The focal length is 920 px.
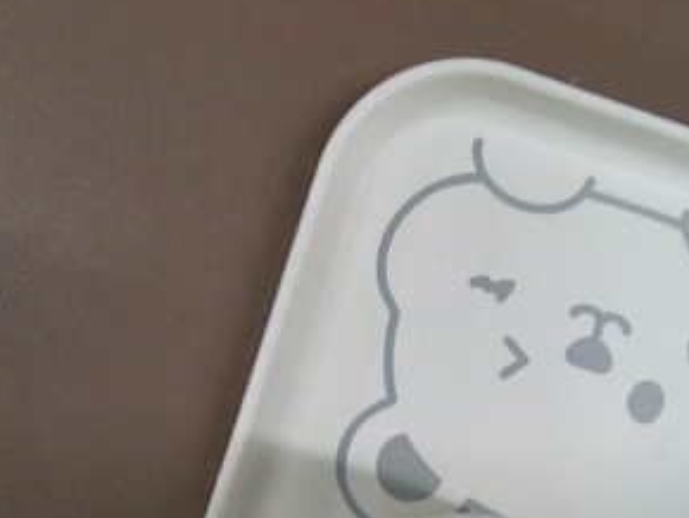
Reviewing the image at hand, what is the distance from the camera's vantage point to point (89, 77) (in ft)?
0.70

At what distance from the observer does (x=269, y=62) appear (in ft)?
0.70

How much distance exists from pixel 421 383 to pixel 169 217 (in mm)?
67

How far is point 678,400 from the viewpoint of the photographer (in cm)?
20.4

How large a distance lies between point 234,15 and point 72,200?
5.5cm

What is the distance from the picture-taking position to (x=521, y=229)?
208 mm

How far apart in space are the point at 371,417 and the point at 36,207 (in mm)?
88

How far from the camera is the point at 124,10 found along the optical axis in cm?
21.5

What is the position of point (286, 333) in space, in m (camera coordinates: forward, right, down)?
(0.200, -0.013, 0.016)

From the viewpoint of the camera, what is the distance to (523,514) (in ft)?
0.66

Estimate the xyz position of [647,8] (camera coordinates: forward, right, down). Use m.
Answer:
(0.219, 0.070, -0.057)

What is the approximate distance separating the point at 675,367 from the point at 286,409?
8.8cm

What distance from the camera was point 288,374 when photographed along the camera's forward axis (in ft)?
0.66

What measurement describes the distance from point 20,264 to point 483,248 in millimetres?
103

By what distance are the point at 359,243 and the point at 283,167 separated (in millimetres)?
25

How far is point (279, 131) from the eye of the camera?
0.698 ft

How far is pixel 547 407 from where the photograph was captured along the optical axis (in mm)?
203

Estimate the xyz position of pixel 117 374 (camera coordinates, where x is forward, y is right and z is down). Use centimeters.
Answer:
(20.4, -5.0, 2.6)
